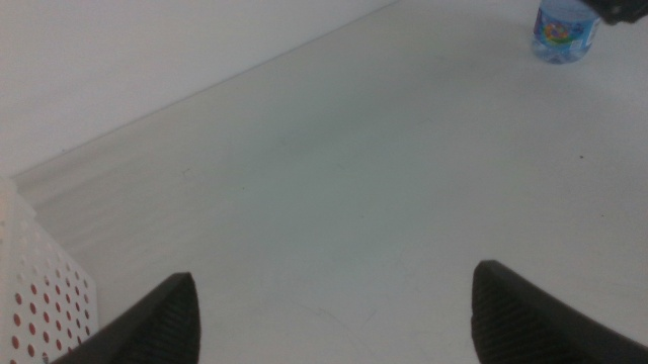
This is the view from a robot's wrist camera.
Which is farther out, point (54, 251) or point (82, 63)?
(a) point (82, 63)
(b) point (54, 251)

(a)

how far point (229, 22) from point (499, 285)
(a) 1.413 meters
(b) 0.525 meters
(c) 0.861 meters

(b)

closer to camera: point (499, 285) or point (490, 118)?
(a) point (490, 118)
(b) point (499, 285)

(b)

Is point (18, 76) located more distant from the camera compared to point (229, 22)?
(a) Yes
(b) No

(b)

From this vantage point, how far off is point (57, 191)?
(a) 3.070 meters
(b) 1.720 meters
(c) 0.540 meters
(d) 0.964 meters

(c)

